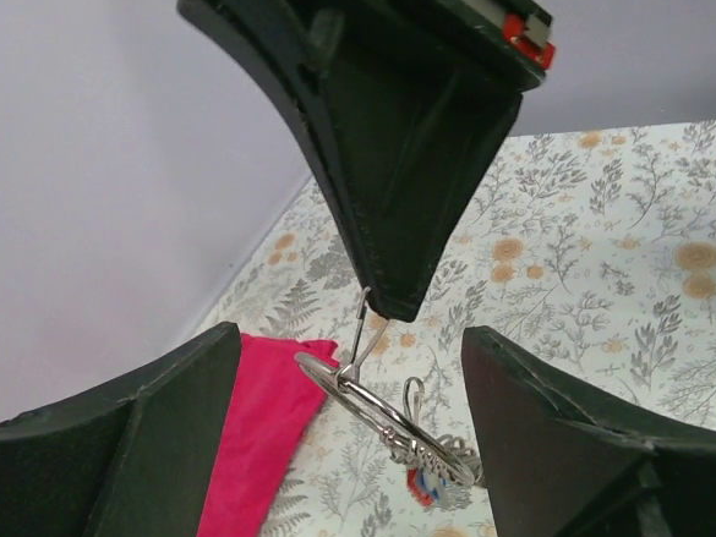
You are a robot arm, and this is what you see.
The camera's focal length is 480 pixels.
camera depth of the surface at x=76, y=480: 2.5 inches
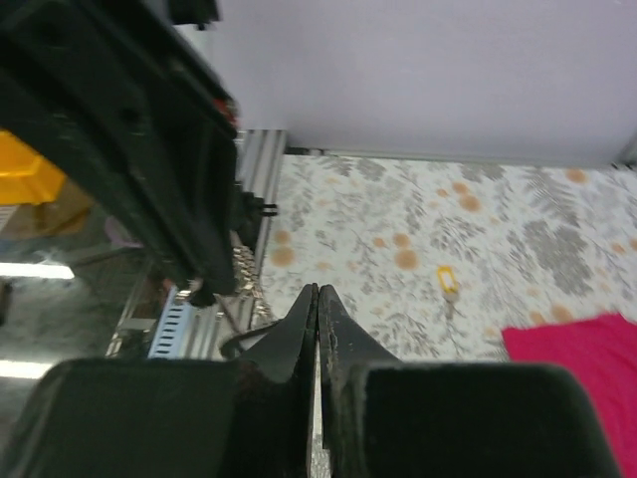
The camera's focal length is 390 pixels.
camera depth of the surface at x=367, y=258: 25.1 inches
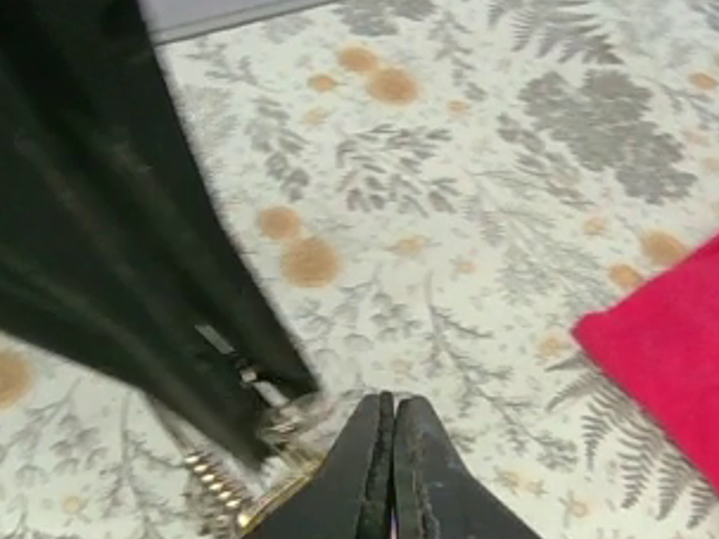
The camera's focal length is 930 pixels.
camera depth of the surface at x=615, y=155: 26.9 inches
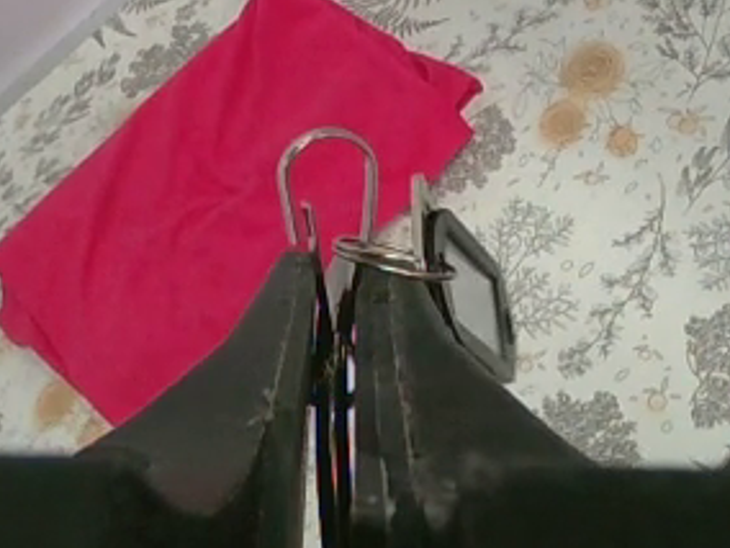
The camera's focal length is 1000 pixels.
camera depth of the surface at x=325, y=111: 25.6 inches
